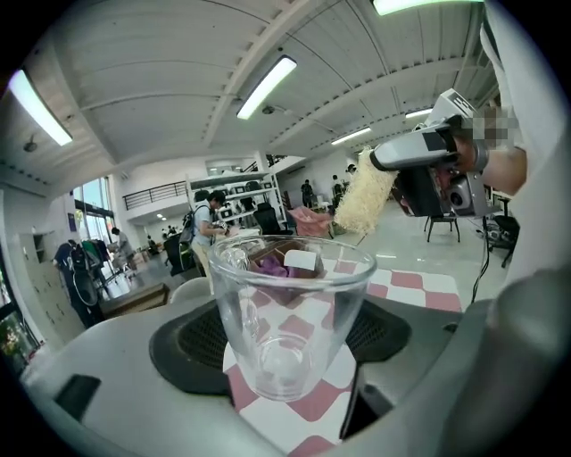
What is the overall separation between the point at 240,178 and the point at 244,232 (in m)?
1.513

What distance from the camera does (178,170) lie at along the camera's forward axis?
18.815 feet

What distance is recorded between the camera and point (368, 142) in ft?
15.226

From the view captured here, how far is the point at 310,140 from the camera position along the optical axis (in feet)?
12.887

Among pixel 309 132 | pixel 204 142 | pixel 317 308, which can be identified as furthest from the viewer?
pixel 309 132

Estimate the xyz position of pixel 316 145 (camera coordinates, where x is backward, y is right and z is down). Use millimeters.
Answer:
(-4414, 1082, -3036)

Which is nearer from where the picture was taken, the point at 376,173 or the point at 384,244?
the point at 376,173

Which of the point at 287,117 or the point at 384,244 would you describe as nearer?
the point at 384,244

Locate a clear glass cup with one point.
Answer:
(288, 314)

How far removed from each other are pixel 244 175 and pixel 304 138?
7.834 ft

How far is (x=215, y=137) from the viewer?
97.32 inches

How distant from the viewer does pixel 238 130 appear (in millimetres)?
2536

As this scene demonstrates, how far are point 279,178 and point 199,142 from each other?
411.5cm

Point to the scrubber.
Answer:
(365,198)

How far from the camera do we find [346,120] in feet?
9.405

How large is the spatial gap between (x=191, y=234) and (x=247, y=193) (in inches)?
58.27

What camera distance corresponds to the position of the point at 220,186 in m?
2.612

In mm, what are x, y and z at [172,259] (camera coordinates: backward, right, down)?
(-2037, -2119, 583)

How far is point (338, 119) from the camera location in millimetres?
2804
